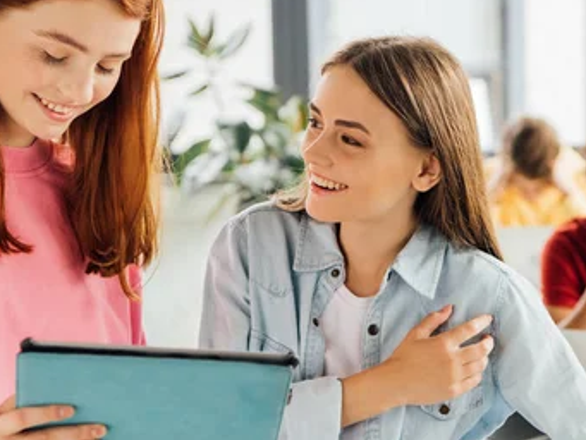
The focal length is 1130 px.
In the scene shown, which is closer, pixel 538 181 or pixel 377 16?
pixel 538 181

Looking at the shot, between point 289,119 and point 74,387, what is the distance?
12.3ft

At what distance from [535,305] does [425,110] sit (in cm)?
27

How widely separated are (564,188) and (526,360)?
3.64 metres

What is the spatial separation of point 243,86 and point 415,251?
3.39 m

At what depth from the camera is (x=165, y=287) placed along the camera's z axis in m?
4.77

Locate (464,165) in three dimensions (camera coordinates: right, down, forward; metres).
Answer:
(0.21, -0.07, 1.40)

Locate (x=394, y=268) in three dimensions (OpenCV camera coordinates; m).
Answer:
(0.12, 0.06, 1.36)

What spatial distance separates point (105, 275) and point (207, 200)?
3.53 metres

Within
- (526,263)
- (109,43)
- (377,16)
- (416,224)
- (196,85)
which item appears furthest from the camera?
(377,16)

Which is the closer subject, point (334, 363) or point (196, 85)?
point (334, 363)

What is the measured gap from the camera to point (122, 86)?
4.40 feet

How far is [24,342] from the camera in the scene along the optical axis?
976mm

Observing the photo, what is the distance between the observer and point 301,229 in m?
1.42

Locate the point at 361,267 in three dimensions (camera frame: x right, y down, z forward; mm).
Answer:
(87, 59, 1421)

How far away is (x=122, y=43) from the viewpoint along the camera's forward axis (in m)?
1.23

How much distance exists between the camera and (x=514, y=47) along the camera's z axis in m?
6.38

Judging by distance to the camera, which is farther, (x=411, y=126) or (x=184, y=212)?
(x=184, y=212)

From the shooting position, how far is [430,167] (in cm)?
140

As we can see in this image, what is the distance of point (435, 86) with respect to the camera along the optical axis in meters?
1.37

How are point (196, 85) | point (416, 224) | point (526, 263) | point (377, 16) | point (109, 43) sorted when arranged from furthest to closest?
point (377, 16), point (196, 85), point (526, 263), point (416, 224), point (109, 43)

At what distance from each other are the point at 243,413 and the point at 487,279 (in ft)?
1.40

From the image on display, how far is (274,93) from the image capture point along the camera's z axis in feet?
15.5
